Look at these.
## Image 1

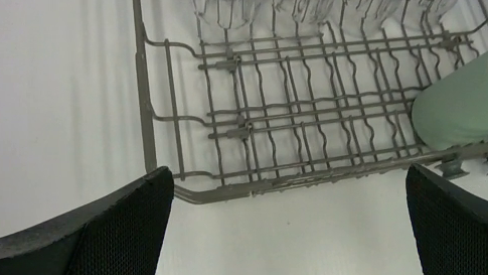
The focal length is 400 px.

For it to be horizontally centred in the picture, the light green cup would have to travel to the left.
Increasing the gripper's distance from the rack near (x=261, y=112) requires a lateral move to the right.
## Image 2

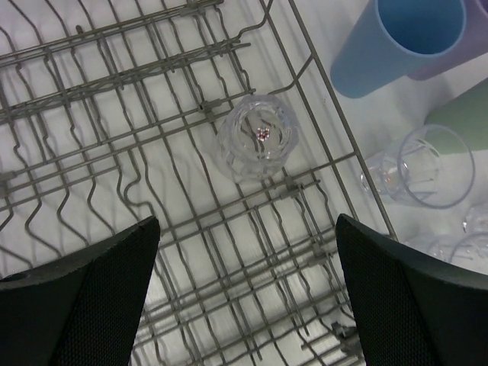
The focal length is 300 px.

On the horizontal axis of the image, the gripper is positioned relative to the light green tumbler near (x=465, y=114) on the left.
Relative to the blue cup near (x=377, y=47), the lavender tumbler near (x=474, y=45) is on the right in the image.
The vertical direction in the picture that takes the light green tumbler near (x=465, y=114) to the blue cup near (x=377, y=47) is up.
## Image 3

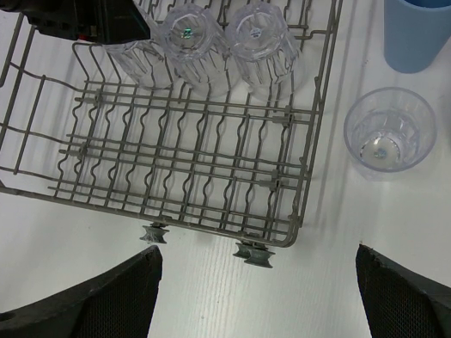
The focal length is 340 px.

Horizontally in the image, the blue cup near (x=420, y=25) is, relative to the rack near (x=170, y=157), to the right.
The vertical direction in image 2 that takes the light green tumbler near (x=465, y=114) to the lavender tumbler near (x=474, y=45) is up.
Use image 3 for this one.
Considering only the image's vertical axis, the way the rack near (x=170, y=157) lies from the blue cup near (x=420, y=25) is down.
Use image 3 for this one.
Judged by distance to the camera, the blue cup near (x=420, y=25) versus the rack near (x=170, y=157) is closer.
